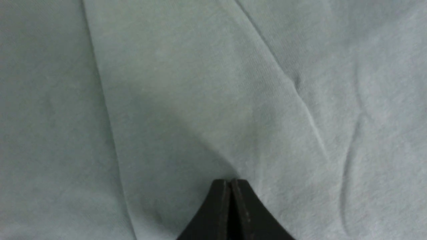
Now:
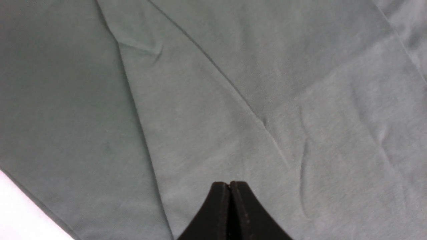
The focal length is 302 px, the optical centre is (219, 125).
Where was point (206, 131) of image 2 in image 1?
[203, 91]
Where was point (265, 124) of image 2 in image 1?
[297, 87]
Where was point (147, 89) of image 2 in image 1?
[112, 14]
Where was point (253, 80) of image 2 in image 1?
[285, 13]
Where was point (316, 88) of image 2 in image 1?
[384, 35]
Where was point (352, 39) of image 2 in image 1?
out of view
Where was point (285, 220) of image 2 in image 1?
[313, 236]
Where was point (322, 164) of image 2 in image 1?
[379, 156]
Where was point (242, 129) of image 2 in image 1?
[260, 92]
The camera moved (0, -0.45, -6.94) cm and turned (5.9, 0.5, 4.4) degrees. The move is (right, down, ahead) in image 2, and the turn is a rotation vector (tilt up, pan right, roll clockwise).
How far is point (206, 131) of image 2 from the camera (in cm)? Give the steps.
Same point in image 1: (203, 91)
Lens distortion: small
With the camera's turn undone = (203, 91) rotated by (-5.9, -0.5, -4.4) degrees = (199, 124)
Parallax in x = 199 - 206 = -7 px, too small to triangulate
Depth ~ 19.0 cm
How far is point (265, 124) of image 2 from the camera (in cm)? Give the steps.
Same point in image 1: (297, 87)
Lens distortion: small
With the camera's turn undone = (297, 87) rotated by (-5.9, -0.5, -4.4) degrees = (292, 113)
Parallax in x = 292 - 265 = 27 px
Pixels from centre = 292 - 219 = 73 px
Depth = (focal length * move right - pixels from centre * move ahead) / parallax = (302 * 0 - 73 * (-6.94)) / 27 = (0 - (-506.62)) / 27 = 506.62 / 27 = 18.8 cm
